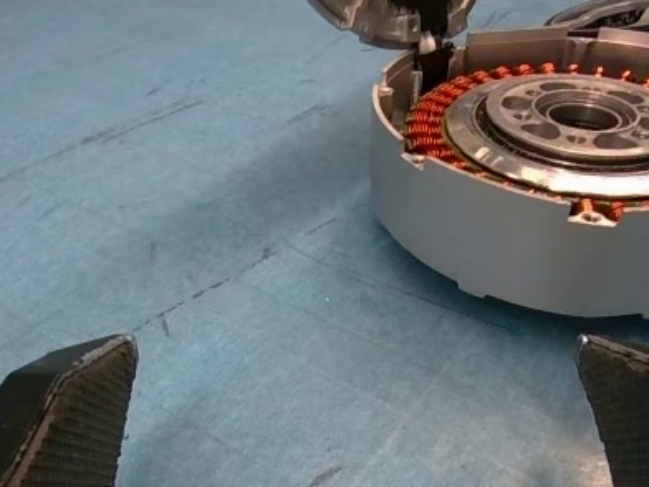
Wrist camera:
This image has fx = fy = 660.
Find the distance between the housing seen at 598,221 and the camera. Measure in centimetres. ~11.3 centimetres
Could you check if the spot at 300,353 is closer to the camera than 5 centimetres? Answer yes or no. no
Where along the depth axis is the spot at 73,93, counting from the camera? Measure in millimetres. ~245 millimetres
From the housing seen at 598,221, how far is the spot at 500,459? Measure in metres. ~0.044 metres
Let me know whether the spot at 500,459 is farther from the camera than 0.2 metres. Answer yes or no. no
